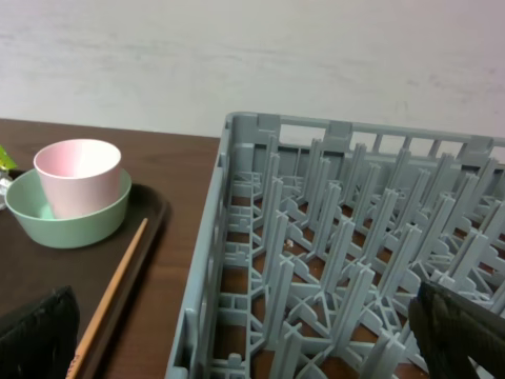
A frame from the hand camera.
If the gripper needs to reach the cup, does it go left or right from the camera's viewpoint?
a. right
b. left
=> b
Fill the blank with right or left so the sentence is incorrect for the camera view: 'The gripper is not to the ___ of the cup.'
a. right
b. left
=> a
